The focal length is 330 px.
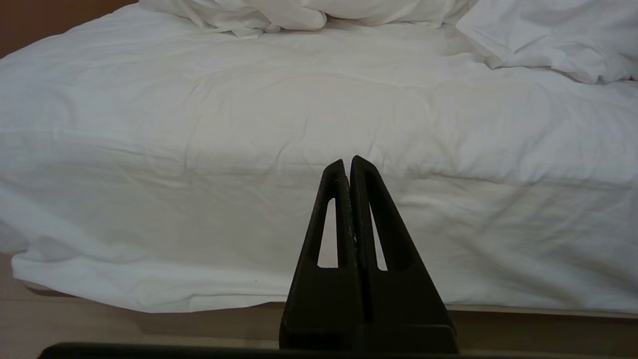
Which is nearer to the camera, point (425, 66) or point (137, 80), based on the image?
point (137, 80)

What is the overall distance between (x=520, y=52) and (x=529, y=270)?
361mm

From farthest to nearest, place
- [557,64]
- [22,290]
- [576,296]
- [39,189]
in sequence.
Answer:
[22,290] > [557,64] > [576,296] > [39,189]

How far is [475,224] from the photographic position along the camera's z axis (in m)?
0.403

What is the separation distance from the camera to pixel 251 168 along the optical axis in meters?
0.378

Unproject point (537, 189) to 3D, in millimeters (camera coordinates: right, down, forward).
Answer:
(258, 7, 379)

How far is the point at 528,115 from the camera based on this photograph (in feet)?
1.323

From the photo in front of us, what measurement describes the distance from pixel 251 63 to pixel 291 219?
0.253 metres

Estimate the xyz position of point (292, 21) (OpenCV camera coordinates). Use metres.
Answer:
(-0.047, -0.301, 0.599)

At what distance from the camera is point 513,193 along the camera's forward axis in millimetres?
381

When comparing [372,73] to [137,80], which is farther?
[372,73]

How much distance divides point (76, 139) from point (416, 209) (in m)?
0.421

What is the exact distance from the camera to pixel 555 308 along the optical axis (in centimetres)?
47.5

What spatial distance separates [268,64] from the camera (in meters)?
0.495

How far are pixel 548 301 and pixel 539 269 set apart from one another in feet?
0.233

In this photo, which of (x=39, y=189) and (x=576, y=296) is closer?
(x=39, y=189)

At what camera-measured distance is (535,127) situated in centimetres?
39.1

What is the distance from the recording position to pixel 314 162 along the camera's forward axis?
372 millimetres

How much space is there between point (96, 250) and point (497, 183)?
0.561m

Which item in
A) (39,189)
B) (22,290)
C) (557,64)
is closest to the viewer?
(39,189)

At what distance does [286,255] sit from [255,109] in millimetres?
200

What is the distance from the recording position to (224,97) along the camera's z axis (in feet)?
1.353

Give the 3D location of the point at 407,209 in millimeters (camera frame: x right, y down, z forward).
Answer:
(110, 31, 400)
